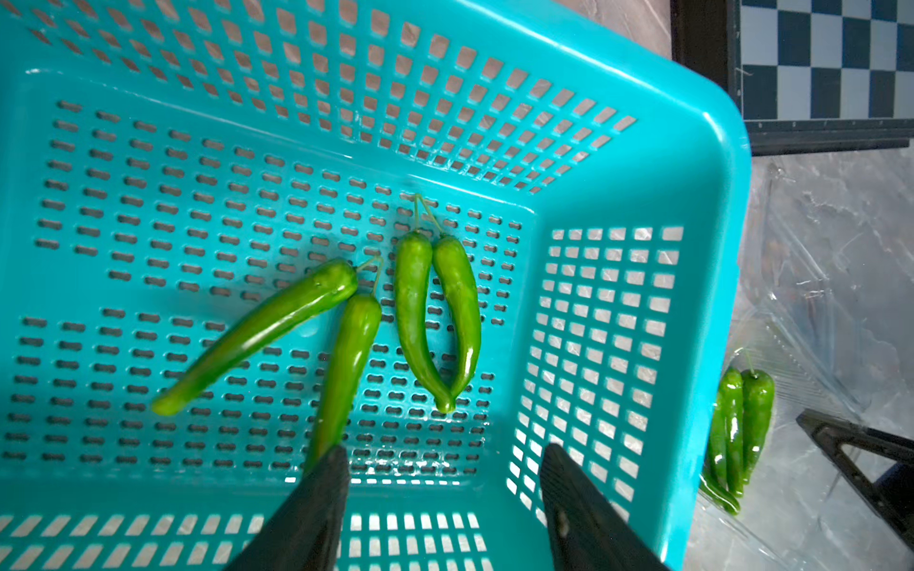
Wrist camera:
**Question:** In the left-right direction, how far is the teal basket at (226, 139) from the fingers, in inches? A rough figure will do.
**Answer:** 5 inches left

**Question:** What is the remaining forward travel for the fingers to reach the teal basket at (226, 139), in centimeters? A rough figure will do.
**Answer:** 12 centimeters

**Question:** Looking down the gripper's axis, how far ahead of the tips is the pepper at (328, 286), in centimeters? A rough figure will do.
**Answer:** 9 centimeters

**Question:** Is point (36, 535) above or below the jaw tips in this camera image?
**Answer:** Below

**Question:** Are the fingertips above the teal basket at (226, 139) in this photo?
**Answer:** No

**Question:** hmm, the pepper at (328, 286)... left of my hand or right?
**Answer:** Left

